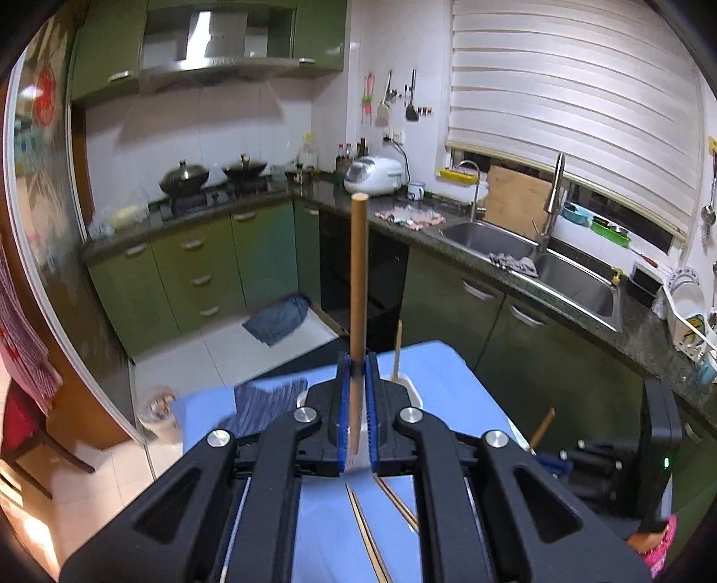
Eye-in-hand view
| point (252,72) z distance from camera | 1.19 m. |
| depth of point (163,206) | 1.34 m. |
| point (531,180) z distance from camera | 1.01 m. |
| camera-to-point (550,315) distance | 0.64 m. |
| point (334,163) z-depth | 1.86 m. |
| point (529,295) depth (from camera) | 0.68 m. |
| point (162,131) camera depth | 1.22 m. |
